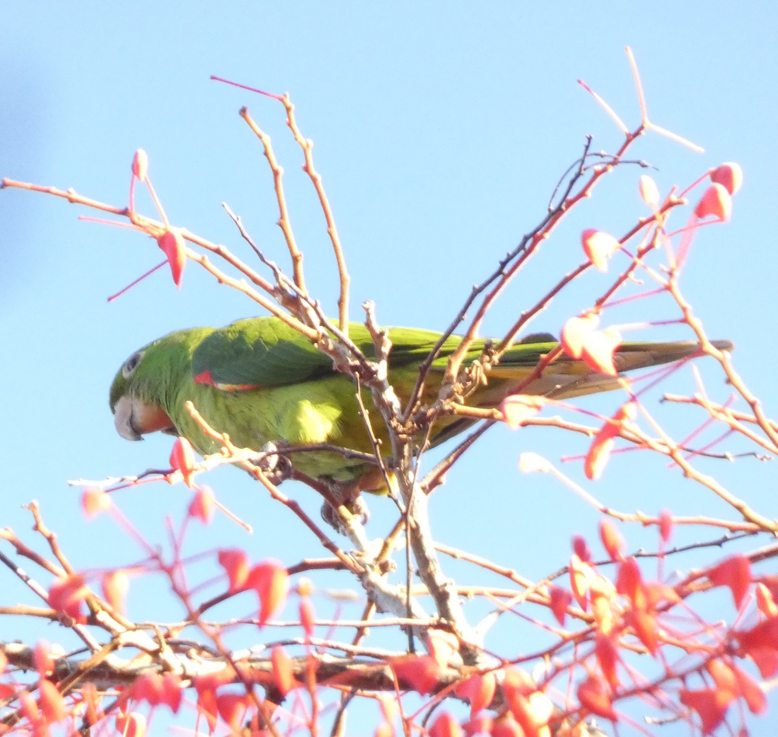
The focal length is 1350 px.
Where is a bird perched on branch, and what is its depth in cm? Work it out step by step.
Position in the image: (320, 397)
Edge pixels: (110, 401), (727, 345)
Apparent span = √((727 − 110)² + (401 − 345)²) = 620 px
Real span ≈ 31.0 cm
Depth = focal length × real span ÷ apparent span = 1350 × 31.0 ÷ 620 = 67.5 cm
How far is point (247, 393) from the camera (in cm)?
69.1
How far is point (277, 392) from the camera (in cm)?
68.0
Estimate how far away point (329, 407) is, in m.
0.655
